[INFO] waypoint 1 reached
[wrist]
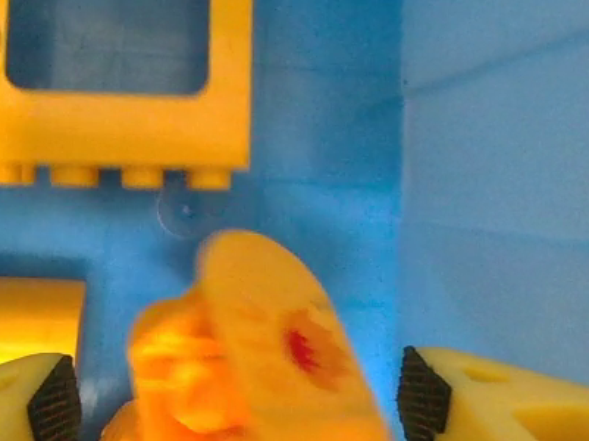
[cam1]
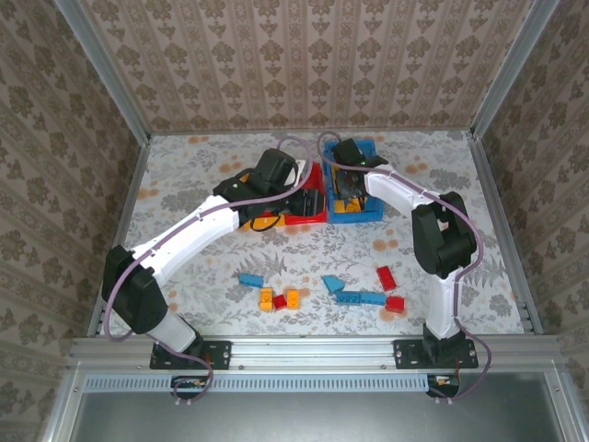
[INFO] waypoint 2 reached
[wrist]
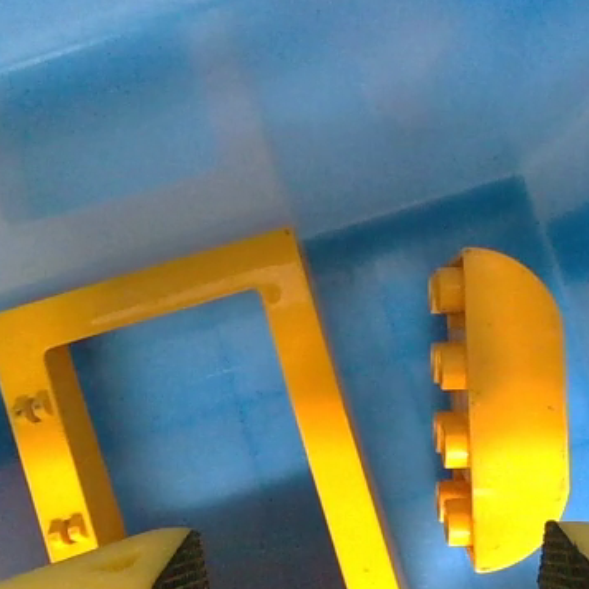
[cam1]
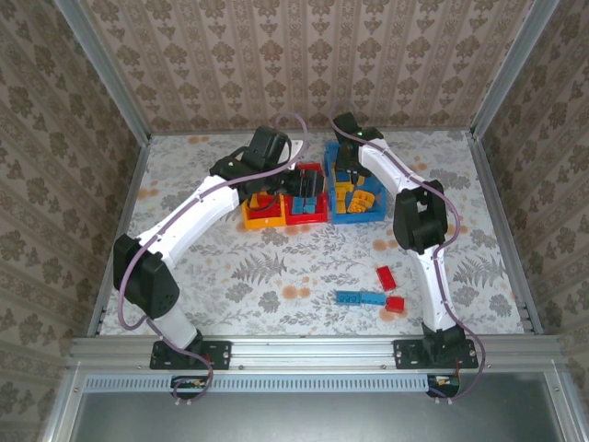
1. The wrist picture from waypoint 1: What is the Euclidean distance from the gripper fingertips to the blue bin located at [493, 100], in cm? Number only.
8.7
